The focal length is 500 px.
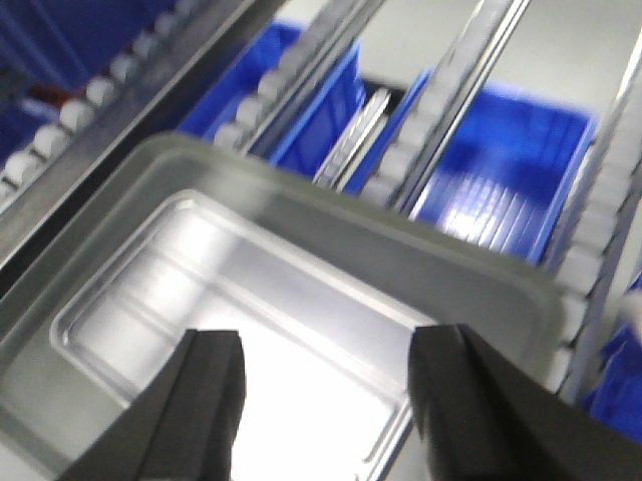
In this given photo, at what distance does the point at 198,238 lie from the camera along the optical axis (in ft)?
1.271

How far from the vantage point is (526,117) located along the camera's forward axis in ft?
3.430

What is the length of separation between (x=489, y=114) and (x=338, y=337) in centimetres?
87.5

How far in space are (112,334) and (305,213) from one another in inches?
6.51

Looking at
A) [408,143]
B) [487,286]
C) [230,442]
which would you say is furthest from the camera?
[408,143]

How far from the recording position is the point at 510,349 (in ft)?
0.990

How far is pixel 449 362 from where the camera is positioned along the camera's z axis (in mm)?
99

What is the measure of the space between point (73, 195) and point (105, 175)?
32mm

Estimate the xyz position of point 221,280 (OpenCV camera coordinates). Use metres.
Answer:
(-0.073, 0.041, 0.368)

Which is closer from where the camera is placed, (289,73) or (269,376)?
(269,376)

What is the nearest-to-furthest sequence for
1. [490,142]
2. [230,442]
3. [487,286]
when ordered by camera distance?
1. [230,442]
2. [487,286]
3. [490,142]

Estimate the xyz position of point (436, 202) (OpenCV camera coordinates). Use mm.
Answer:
(262, -48, 1122)

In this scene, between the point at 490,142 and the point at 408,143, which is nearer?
the point at 408,143

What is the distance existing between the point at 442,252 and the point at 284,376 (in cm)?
13.4

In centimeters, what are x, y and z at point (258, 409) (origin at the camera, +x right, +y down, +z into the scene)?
(-3.9, 11.7, 31.6)

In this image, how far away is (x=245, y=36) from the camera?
53.3 cm

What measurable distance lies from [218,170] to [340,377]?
0.196 metres

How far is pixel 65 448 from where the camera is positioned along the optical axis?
1.082 ft

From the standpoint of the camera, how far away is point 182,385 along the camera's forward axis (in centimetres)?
9.2

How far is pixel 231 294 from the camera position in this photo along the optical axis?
362 millimetres

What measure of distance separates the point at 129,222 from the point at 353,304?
0.195 m

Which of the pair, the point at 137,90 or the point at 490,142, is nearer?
the point at 137,90

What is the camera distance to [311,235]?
1.215 feet
